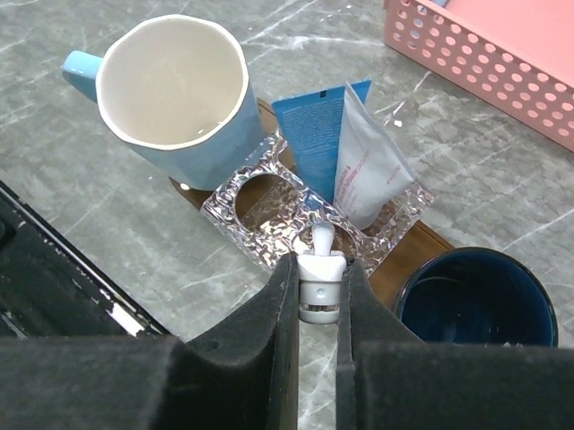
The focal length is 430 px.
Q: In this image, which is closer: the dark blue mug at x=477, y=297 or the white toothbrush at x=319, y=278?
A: the white toothbrush
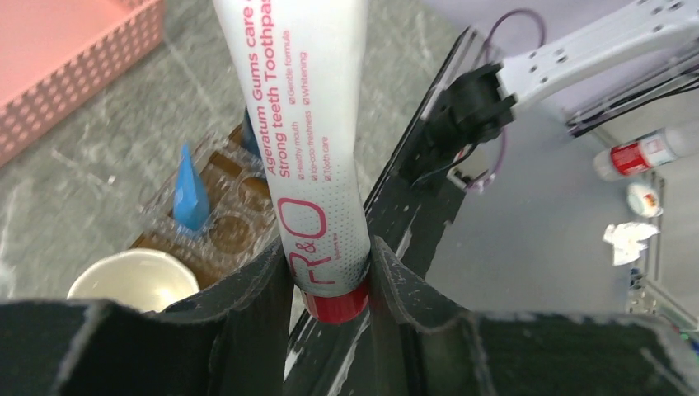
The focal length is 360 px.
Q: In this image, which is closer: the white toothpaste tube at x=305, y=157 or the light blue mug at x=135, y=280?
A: the white toothpaste tube
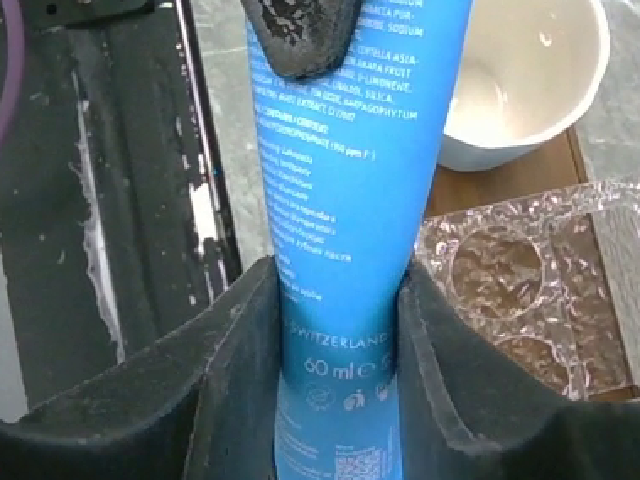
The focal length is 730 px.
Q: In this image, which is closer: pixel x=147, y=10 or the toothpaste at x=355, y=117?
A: the toothpaste at x=355, y=117
